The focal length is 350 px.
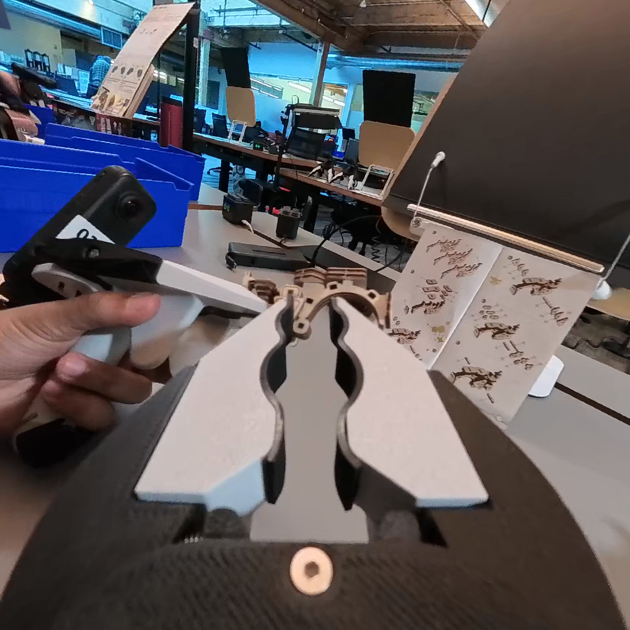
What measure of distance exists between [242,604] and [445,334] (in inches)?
14.40

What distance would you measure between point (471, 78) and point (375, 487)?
53.9 cm

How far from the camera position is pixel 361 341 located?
10.5 cm

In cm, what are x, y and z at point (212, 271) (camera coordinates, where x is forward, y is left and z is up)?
(52.3, 15.2, 6.4)

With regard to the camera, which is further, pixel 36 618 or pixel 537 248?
pixel 537 248

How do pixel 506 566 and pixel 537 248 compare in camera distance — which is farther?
pixel 537 248

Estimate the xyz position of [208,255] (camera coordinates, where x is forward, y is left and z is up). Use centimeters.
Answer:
(58.2, 17.6, 9.7)

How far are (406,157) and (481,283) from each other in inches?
8.45

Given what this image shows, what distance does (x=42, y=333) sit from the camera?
0.605 ft

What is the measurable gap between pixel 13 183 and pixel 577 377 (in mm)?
738

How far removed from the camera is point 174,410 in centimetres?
8.0

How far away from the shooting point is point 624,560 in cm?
22.7

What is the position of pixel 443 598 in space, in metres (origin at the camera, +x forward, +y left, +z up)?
(0.046, -0.017, -0.039)

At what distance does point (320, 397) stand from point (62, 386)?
0.19m

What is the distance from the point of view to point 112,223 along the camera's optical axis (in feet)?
0.86

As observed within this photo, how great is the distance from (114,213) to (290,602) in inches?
11.11

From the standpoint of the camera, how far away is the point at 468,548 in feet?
0.18

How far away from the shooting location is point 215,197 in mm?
1001

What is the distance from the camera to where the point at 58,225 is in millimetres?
242

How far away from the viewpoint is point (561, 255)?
13.70 inches
